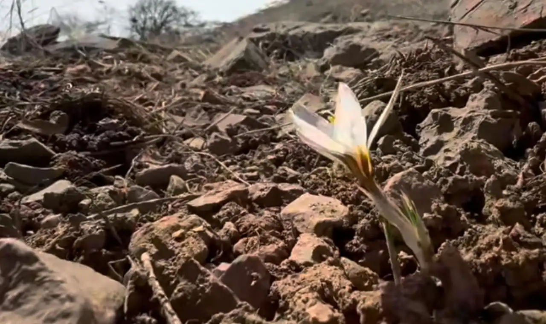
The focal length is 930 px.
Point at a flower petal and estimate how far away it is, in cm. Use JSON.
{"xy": [385, 112], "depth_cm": 37.2}
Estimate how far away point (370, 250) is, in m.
0.418
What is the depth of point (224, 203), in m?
0.481
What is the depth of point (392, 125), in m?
0.546
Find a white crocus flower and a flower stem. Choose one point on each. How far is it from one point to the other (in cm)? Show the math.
White crocus flower: pixel (357, 157), depth ≈ 36.6 cm
Flower stem: pixel (392, 253), depth ≈ 37.3 cm
Difference across the image ≈ 4.1 cm
Depth difference = 37.3 − 36.6 = 0.7 cm
Total distance = √(difference across the image² + depth difference²) = √(4.1² + 0.7²) = 4.2 cm
